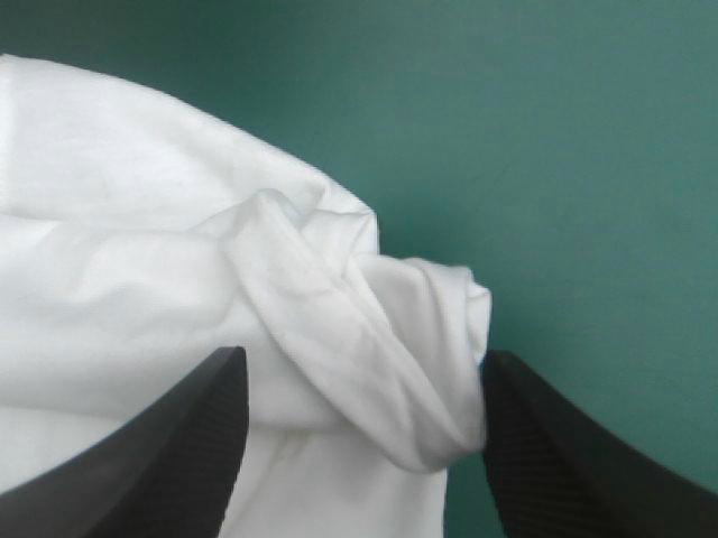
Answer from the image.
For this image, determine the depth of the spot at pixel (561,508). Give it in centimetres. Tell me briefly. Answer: Maybe 7.9 cm.
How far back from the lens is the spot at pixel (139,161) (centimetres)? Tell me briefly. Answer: It's about 18.4 cm away.
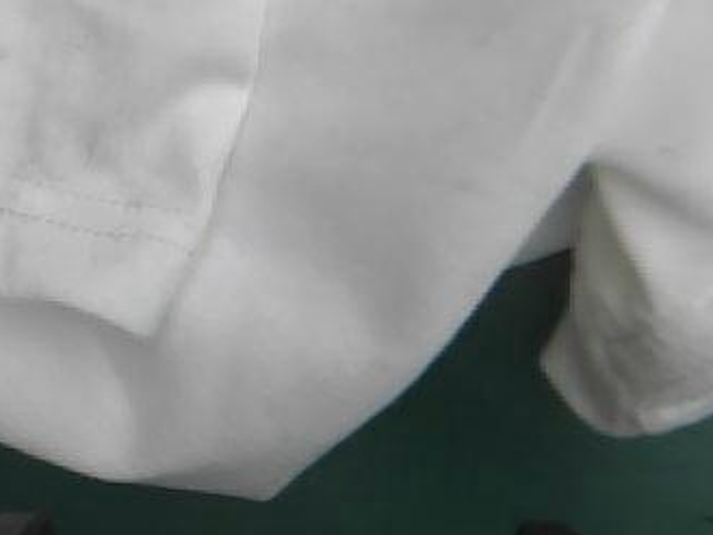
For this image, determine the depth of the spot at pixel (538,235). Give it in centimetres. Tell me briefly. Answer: Maybe 18.0 cm.
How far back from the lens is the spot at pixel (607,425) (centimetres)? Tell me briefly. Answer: It's about 17.3 cm away.
